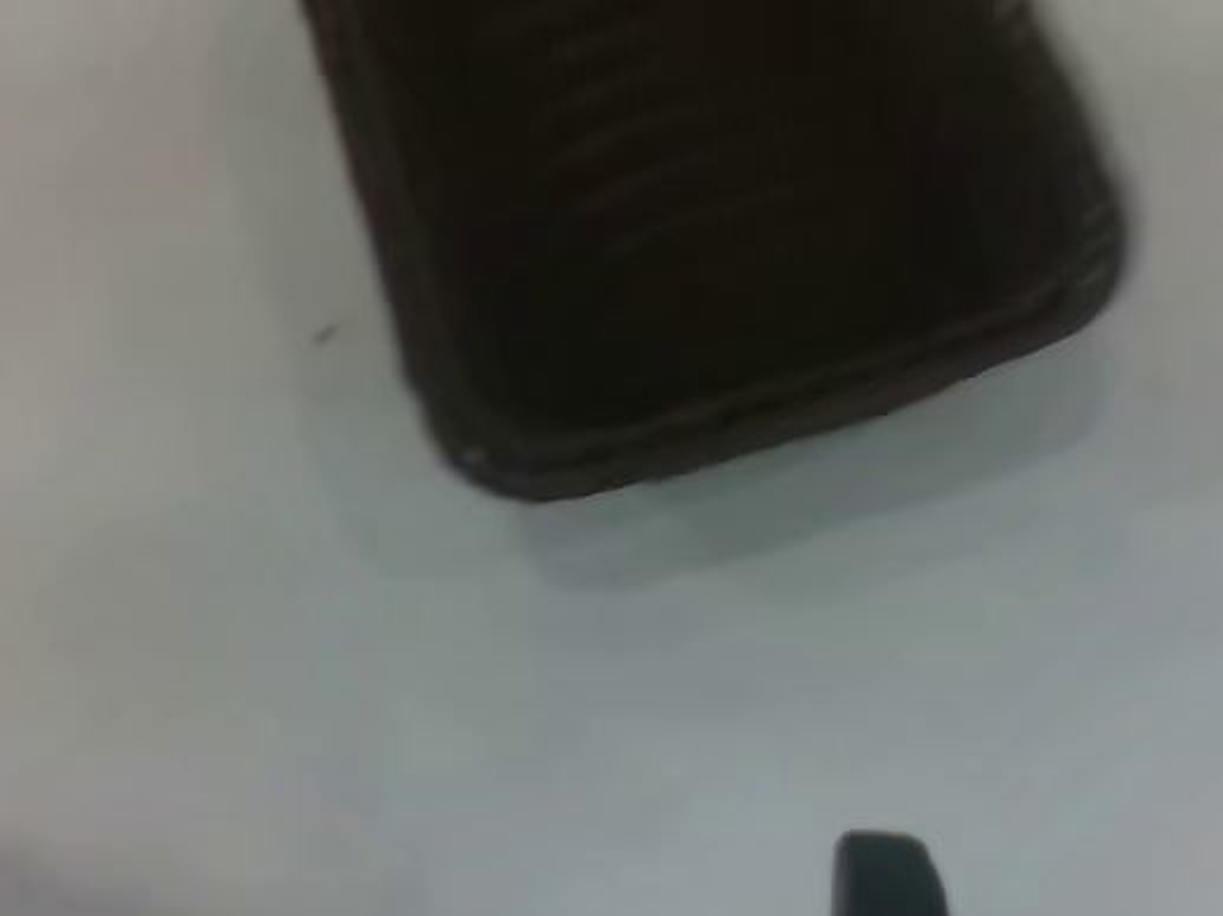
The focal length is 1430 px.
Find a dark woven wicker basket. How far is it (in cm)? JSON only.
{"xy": [730, 237], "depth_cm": 46.9}
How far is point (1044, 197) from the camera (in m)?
0.371
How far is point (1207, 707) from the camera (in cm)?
41.4
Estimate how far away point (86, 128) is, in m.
0.526
